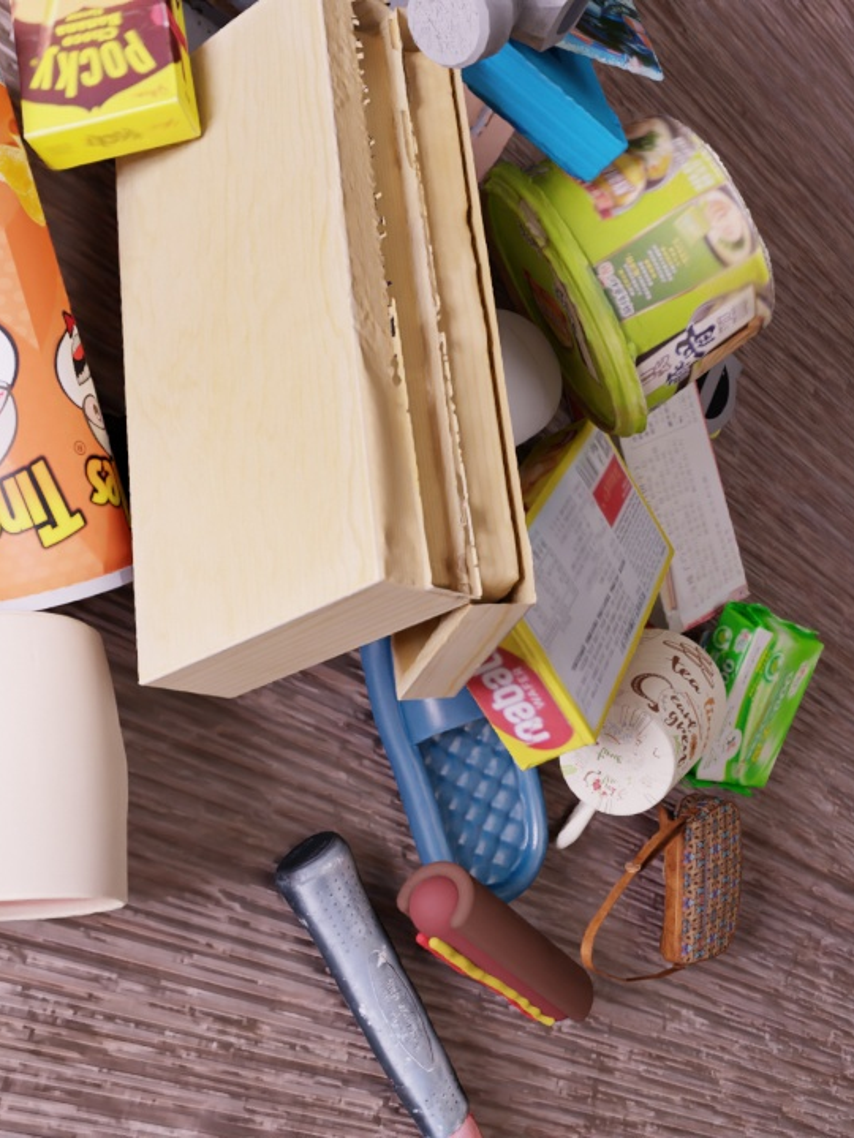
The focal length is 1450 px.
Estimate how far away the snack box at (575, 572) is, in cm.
71.1
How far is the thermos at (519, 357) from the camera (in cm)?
66.2
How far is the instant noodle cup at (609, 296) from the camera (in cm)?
70.9
